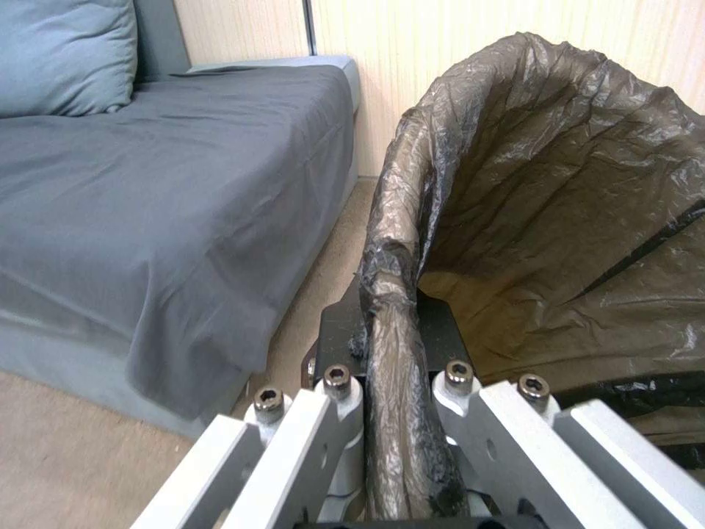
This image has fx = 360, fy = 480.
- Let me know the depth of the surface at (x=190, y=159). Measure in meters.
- The surface at (x=190, y=159) appears at a camera distance of 0.577m.
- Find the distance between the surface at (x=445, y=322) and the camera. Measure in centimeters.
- Looking through the camera, the surface at (x=445, y=322) is about 12.1cm away.
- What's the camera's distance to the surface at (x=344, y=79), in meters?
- From the lens, the surface at (x=344, y=79) is about 0.837m away.
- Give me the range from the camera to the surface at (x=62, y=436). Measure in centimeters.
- The surface at (x=62, y=436) is at a depth of 61.0cm.
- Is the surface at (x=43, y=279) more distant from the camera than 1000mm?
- No.
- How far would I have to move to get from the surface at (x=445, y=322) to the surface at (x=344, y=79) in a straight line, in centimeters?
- In the real scene, the surface at (x=445, y=322) and the surface at (x=344, y=79) are separated by 79.6cm, point to point.
